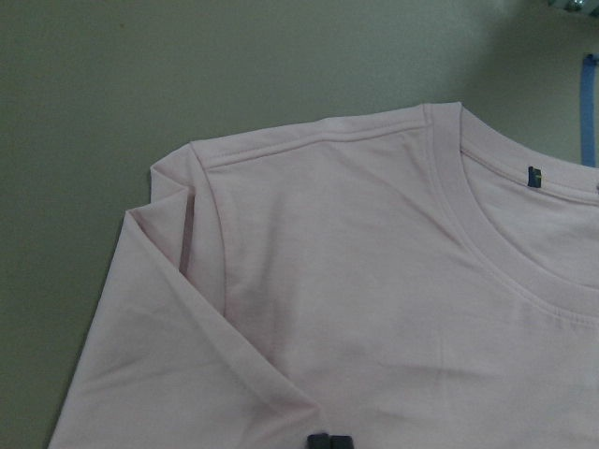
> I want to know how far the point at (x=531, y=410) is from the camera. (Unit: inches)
~8.6 inches
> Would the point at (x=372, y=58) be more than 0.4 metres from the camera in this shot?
Nope
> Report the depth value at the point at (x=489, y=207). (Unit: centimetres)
~24.3 centimetres
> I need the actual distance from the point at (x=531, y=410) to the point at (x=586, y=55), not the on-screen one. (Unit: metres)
~0.227 metres
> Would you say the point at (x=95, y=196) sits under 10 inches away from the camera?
Yep
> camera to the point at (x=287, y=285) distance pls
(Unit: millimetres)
~212 millimetres
